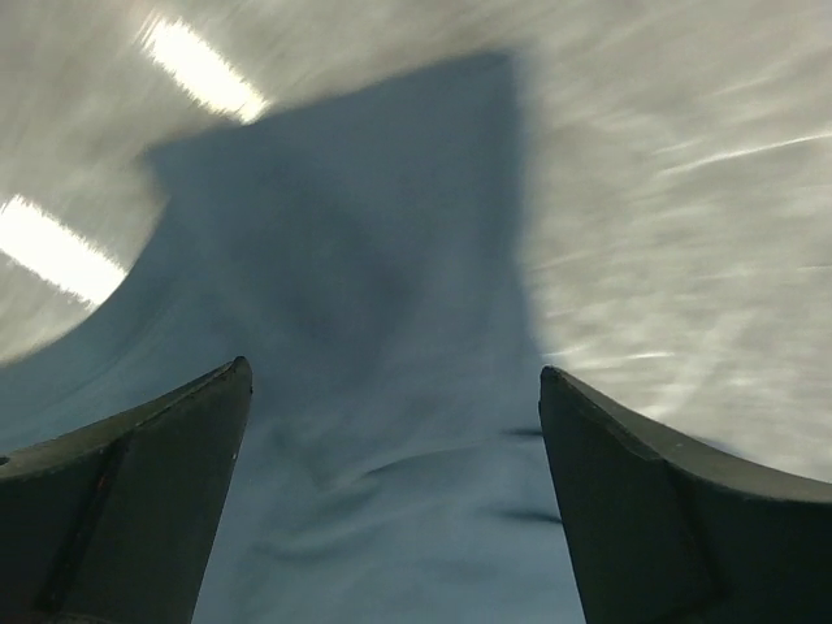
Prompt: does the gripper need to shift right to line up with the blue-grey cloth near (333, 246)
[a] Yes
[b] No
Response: [b] No

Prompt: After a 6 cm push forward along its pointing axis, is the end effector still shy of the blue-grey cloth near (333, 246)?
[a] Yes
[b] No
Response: [a] Yes

